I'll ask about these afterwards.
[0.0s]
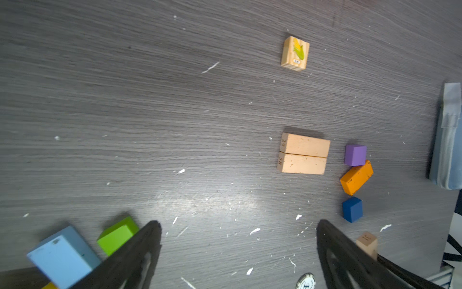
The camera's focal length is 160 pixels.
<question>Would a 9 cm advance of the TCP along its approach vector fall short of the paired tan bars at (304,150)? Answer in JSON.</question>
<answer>{"value": true}</answer>
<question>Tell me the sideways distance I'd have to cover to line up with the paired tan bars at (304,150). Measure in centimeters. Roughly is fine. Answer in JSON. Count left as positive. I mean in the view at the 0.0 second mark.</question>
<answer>{"left_cm": -10}</answer>
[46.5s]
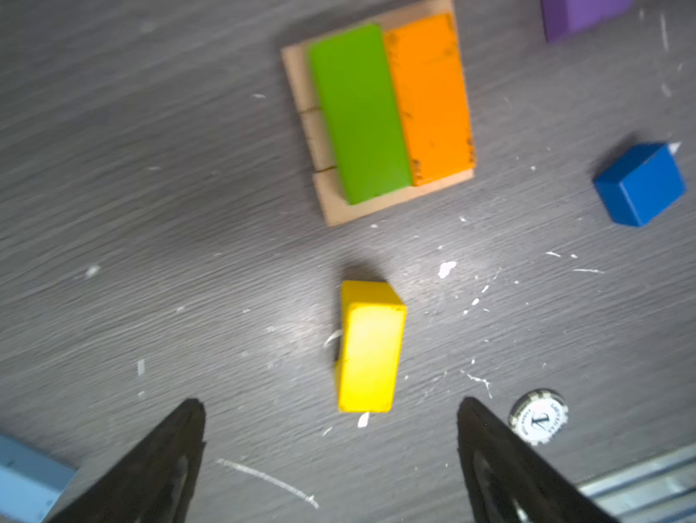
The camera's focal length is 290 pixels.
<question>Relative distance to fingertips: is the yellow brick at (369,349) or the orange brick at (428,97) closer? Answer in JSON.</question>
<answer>{"value": "yellow brick"}</answer>
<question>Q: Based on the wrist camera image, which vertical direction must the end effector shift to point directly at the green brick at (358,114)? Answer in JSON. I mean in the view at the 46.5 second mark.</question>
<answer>{"value": "up"}</answer>
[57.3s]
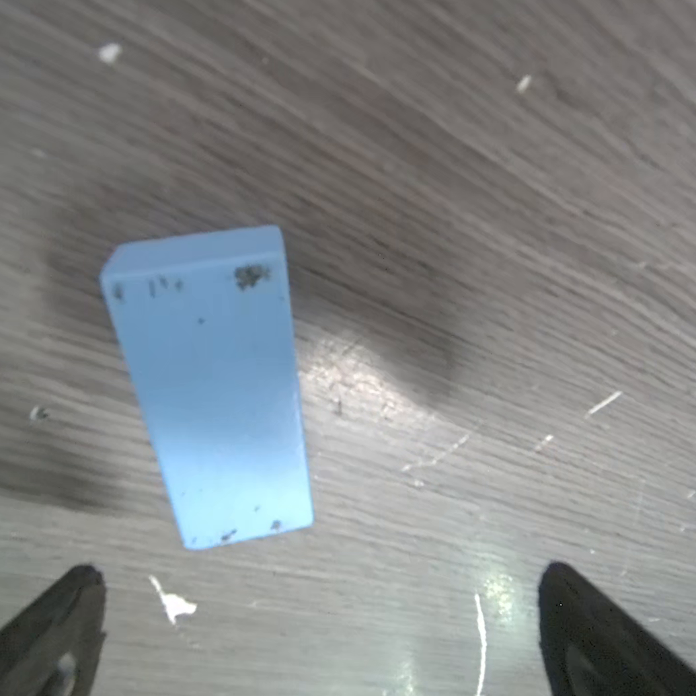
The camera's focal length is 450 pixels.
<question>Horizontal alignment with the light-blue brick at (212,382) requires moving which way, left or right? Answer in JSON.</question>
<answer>{"value": "left"}</answer>
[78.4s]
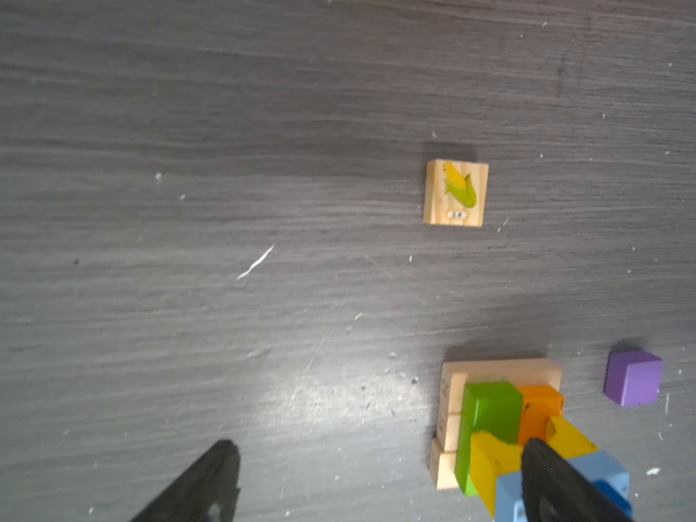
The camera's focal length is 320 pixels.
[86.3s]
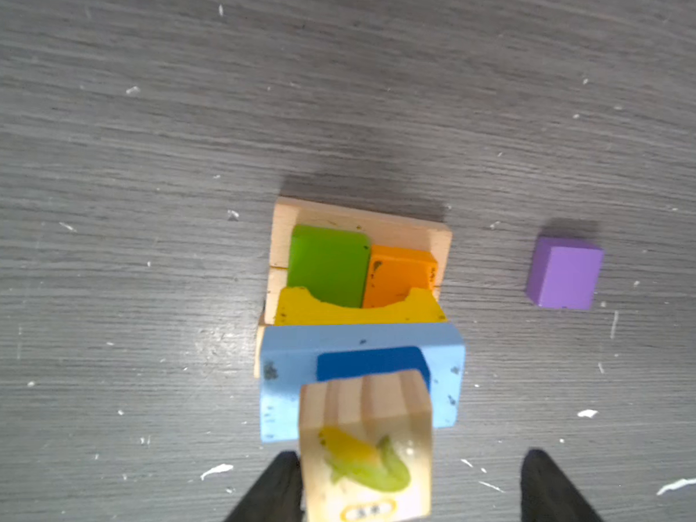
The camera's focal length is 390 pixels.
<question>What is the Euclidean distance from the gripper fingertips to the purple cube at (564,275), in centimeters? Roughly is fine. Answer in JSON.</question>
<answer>{"value_cm": 13}</answer>
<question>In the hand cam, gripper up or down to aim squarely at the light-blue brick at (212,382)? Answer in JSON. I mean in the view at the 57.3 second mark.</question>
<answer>{"value": "up"}</answer>
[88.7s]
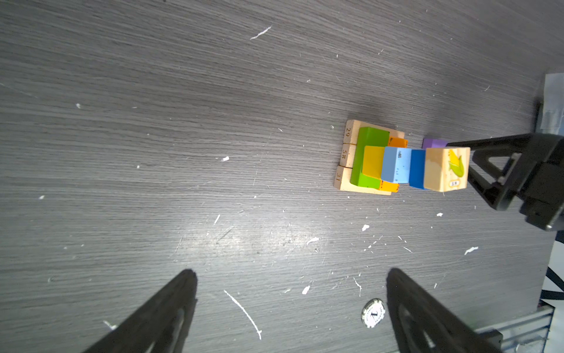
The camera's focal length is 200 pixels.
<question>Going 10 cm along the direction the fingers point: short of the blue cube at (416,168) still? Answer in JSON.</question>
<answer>{"value": false}</answer>
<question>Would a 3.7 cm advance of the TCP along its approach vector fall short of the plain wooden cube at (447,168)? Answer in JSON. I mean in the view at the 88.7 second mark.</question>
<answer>{"value": true}</answer>
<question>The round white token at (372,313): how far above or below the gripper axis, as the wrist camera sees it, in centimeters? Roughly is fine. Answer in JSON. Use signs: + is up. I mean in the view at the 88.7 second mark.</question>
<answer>{"up_cm": -21}</answer>
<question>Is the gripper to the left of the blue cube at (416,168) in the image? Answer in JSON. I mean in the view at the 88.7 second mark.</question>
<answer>{"value": true}</answer>
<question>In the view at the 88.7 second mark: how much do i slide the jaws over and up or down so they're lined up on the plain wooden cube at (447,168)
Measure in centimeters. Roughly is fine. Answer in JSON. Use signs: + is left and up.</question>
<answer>{"left_cm": -12, "up_cm": 2}</answer>
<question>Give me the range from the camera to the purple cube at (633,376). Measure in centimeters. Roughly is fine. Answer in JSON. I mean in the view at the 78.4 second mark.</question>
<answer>{"value_cm": 22}</answer>
